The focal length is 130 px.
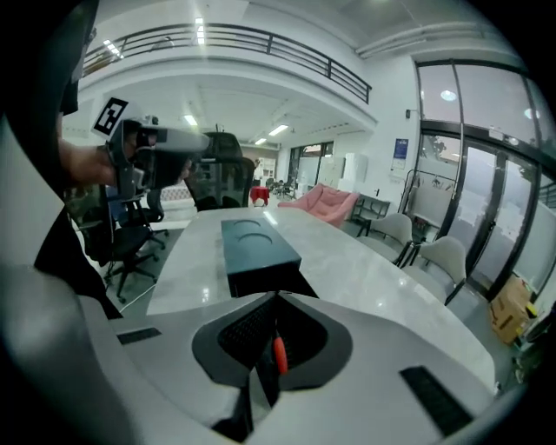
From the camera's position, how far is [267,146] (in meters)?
4.97

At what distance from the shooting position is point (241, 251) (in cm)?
26.8

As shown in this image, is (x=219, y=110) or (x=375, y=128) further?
(x=219, y=110)

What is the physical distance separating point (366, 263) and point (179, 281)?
531 mm

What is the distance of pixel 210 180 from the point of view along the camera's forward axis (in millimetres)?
781

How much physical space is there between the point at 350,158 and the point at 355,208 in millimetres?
1256

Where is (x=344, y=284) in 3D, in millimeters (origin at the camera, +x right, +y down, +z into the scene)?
(167, 148, 294)

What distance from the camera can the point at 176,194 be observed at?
252.7cm

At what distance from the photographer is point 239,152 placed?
735 mm

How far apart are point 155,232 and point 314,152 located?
5.48m

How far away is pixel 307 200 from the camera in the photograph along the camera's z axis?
1642mm

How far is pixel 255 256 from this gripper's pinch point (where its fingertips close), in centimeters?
15.6

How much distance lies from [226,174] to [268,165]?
193.09 inches

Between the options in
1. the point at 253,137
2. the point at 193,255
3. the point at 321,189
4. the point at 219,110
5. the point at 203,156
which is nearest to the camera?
the point at 193,255

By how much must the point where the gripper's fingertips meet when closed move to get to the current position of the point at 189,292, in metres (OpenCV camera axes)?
(-0.180, 0.088, 0.122)

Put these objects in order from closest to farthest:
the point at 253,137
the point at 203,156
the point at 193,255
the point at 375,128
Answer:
the point at 193,255 < the point at 203,156 < the point at 375,128 < the point at 253,137

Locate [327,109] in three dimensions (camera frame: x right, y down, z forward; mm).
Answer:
(980, -2293, 1993)

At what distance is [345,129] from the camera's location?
3.00 m

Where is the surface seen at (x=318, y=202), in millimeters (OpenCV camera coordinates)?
(510, -293, 1612)

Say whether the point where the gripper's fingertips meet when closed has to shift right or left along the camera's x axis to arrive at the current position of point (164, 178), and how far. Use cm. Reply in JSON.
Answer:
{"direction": "left", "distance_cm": 18.1}

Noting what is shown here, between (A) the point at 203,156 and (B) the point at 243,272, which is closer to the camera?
(B) the point at 243,272

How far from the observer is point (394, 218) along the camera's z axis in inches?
43.81

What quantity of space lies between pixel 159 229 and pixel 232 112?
3351 millimetres

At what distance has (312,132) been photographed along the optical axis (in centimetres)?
406.4

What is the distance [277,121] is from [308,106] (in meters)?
1.37

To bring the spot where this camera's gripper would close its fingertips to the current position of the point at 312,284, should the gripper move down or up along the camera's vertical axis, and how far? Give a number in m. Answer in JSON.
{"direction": "down", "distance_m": 0.087}

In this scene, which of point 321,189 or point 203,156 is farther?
point 321,189
